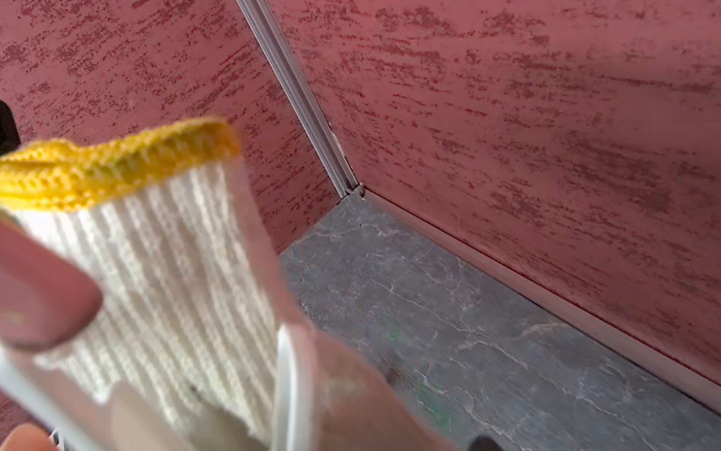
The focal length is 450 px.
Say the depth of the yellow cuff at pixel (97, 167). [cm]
6.4
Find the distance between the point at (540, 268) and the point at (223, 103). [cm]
53.7
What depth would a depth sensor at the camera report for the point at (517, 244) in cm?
56.4
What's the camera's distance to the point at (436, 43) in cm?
43.1
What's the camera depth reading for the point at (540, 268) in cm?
55.9
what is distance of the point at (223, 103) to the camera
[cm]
74.2
